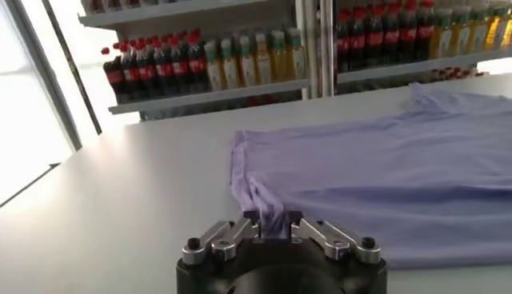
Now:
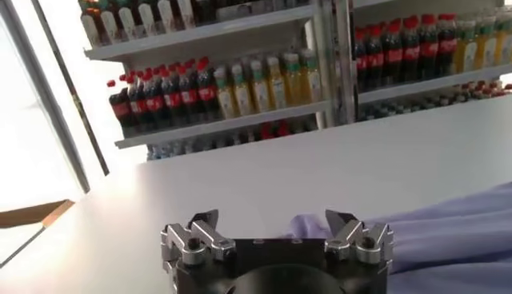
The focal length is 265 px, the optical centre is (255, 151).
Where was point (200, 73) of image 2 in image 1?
[191, 45]
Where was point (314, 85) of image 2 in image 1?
[297, 63]
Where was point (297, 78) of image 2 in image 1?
[282, 55]
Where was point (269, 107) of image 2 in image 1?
[255, 82]
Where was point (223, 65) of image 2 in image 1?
[214, 39]
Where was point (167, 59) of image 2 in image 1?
[160, 30]
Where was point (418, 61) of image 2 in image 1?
[397, 45]
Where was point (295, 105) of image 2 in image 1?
[279, 81]
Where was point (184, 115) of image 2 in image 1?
[174, 85]
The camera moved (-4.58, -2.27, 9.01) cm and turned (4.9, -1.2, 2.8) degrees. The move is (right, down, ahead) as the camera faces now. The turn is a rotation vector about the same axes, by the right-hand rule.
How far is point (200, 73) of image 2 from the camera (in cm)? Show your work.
Match in image 1: (191, 45)
Lens distortion: small
With the camera's turn undone = (191, 45) rotated by (-4.9, 1.2, -2.8) degrees = (194, 74)
Shift in x = 194 - 200 = -6 px, too small to triangulate
Depth ~ 101.7 cm
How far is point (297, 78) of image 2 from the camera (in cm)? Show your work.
Match in image 1: (282, 55)
Lens distortion: small
With the camera's turn undone = (282, 55) rotated by (-4.9, 1.2, -2.8) degrees = (283, 78)
Shift in x = 283 - 297 = -14 px
Pixels from centre = 283 - 255 = 28 px
Depth = (focal length * move right - pixels from centre * move ahead) / shift = (265 * (-4.58) - 28 * 9.01) / (-14) = (-1213.7 - 252.28) / (-14) = -1465.98 / (-14) = 104.7 cm
